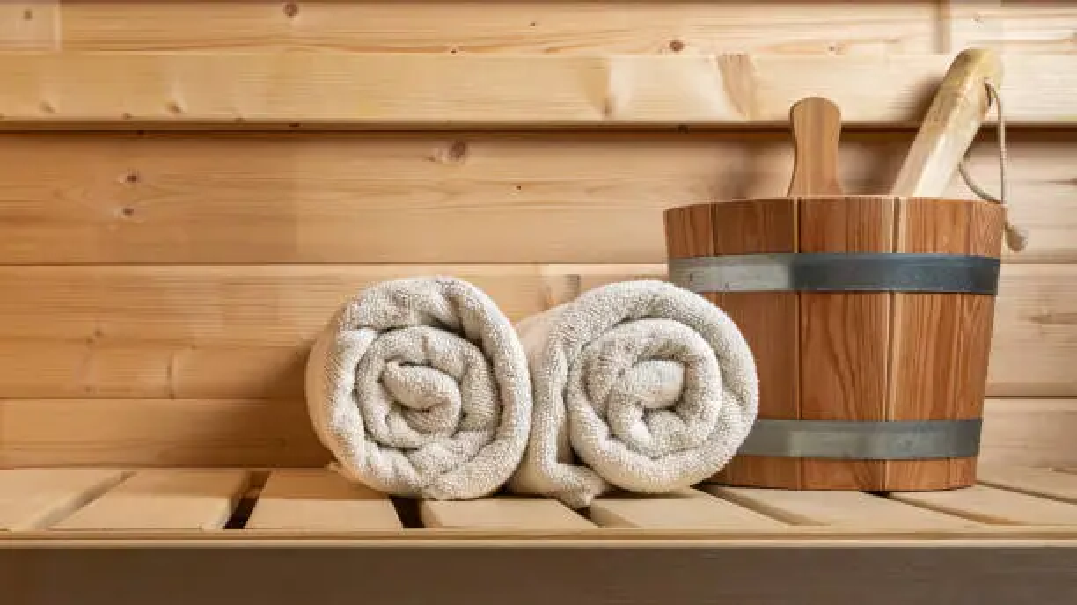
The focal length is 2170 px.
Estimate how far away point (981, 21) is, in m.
1.947
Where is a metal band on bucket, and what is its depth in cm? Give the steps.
Location: (838, 271)
Opposite edges: (669, 271), (996, 271)
Apparent span = 996 - 669 = 327 px
True span: about 24.5 cm
Distance = focal length * true span / apparent span = 2170 * 24.5 / 327 = 162.6 cm
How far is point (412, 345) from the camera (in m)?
1.538
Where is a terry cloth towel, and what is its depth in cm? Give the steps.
Location: (634, 393)
Opposite edges: (511, 481), (743, 338)
Apparent span = sqrt((743 - 511)^2 + (481 - 338)^2) = 273 px
True span: about 19.5 cm
Distance = focal length * true span / apparent span = 2170 * 19.5 / 273 = 155.0 cm
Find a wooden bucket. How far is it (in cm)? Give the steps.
Location: (852, 333)
Opposite edges: (754, 199), (965, 484)
Apparent span = sqrt((965 - 754)^2 + (484 - 199)^2) = 355 px
True span: about 26.7 cm
Distance = focal length * true span / apparent span = 2170 * 26.7 / 355 = 163.2 cm
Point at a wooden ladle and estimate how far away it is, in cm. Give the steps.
Location: (949, 125)
Opposite edges: (912, 196), (988, 50)
Apparent span = sqrt((988 - 912)^2 + (196 - 50)^2) = 165 px
True span: about 13.7 cm
Distance = focal length * true span / apparent span = 2170 * 13.7 / 165 = 180.2 cm
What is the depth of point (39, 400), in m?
1.885
